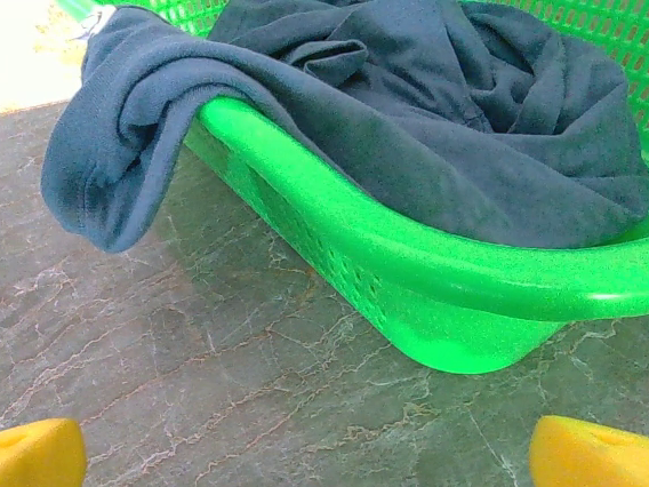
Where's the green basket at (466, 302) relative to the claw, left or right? Right.
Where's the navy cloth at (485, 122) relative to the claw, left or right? Right.
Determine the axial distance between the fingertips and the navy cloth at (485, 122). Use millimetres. 186mm.
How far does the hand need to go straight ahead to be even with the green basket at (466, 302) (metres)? 0.012m.
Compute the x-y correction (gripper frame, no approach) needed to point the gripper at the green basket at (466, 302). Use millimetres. 33mm to the right and 26mm up.
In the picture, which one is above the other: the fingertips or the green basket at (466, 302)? The green basket at (466, 302).
